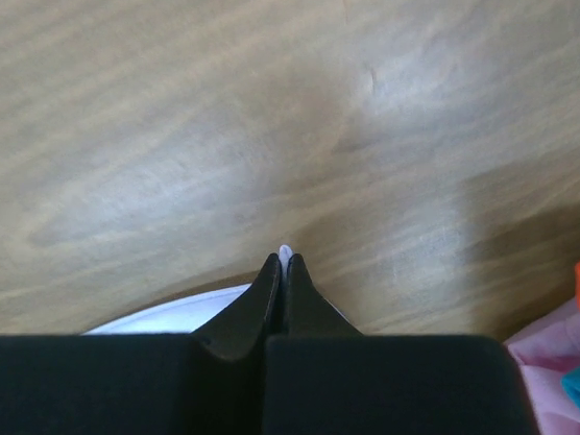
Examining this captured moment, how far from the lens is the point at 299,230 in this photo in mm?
163

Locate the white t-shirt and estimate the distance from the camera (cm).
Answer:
[174,318], 17.5 cm

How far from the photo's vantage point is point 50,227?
0.560 feet

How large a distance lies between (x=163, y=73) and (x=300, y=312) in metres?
0.109

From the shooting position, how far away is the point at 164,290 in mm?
173

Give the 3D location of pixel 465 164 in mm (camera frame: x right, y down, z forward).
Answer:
(67, -20, 153)

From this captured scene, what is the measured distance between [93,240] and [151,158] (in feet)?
0.143

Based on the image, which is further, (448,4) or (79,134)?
(79,134)

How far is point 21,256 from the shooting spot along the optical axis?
0.573ft

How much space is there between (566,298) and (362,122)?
110 millimetres

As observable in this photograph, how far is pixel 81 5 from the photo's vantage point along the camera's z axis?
0.492 feet

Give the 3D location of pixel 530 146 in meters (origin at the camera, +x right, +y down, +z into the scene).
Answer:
(0.090, -0.027, 0.149)

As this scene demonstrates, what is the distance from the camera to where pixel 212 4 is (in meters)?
0.147

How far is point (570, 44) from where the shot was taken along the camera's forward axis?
0.141 m

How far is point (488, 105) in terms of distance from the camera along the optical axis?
0.484 ft

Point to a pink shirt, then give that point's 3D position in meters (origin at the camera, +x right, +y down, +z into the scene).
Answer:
(548, 345), at (0.091, 0.045, 0.141)

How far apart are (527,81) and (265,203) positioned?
0.107m

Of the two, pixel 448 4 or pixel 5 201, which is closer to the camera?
pixel 448 4
